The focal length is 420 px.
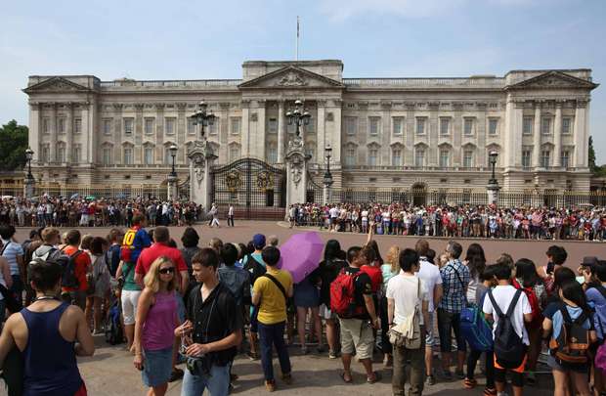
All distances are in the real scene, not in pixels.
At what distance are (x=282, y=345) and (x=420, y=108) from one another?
174 ft

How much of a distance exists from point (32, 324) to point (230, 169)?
28.1m

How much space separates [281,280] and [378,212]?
19549 mm

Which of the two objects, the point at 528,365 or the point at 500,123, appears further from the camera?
the point at 500,123

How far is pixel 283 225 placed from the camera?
26.6 m

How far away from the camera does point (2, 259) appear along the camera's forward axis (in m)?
5.63

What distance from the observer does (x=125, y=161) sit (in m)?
57.9

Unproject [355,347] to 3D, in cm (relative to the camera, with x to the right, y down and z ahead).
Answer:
(73, 208, 583)

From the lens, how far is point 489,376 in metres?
5.10

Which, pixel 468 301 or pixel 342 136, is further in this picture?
pixel 342 136

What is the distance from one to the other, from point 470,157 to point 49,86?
5659cm

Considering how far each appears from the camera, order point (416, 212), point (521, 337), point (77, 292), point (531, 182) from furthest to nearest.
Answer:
point (531, 182)
point (416, 212)
point (77, 292)
point (521, 337)

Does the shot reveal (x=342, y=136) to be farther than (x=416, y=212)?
Yes

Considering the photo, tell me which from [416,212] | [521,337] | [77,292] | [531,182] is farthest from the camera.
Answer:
[531,182]

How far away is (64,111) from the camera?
56.7m

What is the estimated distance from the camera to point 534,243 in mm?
20172

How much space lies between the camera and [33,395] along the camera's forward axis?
3.08 m

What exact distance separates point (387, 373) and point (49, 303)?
174 inches

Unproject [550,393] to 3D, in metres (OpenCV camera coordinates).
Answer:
(3.12, 2.46, 5.26)

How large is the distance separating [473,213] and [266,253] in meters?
20.8

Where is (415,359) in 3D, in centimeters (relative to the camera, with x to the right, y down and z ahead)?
(130, 186, 482)

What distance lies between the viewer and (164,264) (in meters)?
4.00

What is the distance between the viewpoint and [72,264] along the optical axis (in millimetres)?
6508
